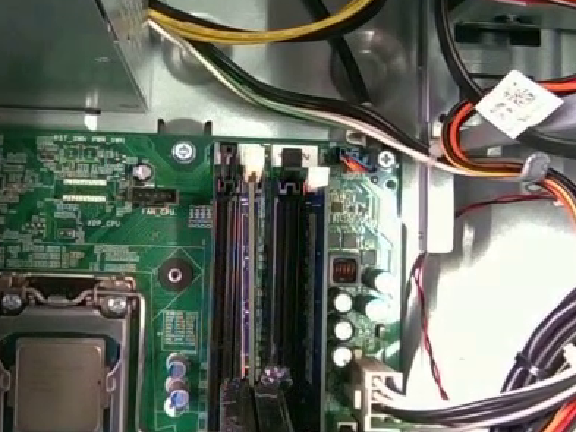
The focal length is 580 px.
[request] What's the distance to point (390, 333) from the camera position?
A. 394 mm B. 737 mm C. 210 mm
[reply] C. 210 mm
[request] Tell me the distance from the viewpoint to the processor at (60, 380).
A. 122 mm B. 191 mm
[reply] B. 191 mm
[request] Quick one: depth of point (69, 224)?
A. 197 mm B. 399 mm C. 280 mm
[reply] A. 197 mm
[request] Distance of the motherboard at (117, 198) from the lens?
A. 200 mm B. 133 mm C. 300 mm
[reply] A. 200 mm
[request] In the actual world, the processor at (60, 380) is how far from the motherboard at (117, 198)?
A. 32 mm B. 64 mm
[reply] B. 64 mm
